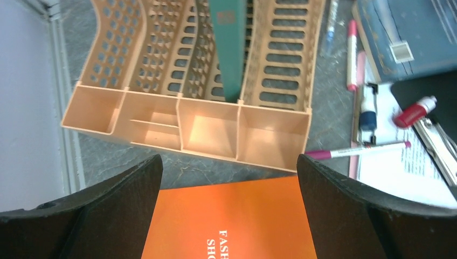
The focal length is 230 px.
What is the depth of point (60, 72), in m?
0.483
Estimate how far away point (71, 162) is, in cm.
41.7
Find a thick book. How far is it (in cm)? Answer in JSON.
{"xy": [237, 219], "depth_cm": 28.7}
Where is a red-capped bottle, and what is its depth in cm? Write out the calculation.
Position in the image: (422, 107)
Edge pixels: (397, 125), (435, 97)
Size in the image = sqrt((435 - 397)^2 + (125 - 97)^2) = 47 px
Real size ≈ 6.4 cm
Distance = focal length * real size / size in the image = 230 * 6.4 / 47 = 31.3 cm
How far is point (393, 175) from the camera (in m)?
0.308
